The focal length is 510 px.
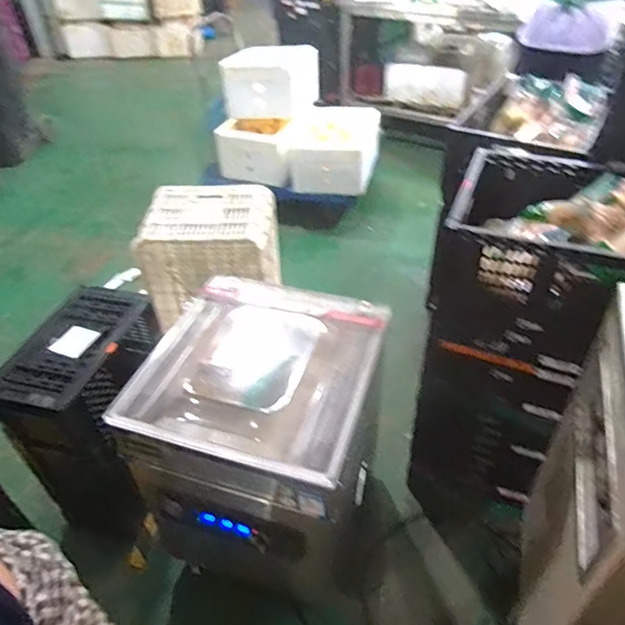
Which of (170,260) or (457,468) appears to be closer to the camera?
(457,468)

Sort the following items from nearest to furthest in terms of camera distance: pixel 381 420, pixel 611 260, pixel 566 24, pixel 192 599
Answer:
1. pixel 611 260
2. pixel 192 599
3. pixel 381 420
4. pixel 566 24

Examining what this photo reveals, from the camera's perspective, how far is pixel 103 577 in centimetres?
139.5

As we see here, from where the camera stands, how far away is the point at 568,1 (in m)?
2.164

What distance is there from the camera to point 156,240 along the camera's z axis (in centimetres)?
161.1

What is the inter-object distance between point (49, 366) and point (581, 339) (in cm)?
119.1

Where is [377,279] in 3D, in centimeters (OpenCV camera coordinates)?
(26.8, -13.5, 211.3)

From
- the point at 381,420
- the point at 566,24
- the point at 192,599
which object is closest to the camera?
the point at 192,599

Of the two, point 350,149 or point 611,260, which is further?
point 350,149

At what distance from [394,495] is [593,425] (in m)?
0.698

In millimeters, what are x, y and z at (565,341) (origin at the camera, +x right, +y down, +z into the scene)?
(524, 61, 1056)

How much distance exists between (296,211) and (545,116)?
126.6cm

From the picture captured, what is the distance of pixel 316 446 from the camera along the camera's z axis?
3.080 ft

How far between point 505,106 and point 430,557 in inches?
59.94

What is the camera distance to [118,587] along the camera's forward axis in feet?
4.523

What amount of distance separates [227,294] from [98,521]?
0.772 m

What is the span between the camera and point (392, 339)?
6.608 ft

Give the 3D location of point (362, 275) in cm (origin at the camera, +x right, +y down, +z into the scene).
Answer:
(21.1, -15.6, 214.6)

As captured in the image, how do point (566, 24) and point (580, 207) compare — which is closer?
point (580, 207)

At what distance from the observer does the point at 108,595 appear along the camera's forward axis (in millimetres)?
1365

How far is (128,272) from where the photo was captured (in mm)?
2391

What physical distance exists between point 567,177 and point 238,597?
1.341 metres

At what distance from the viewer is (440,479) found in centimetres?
145.0
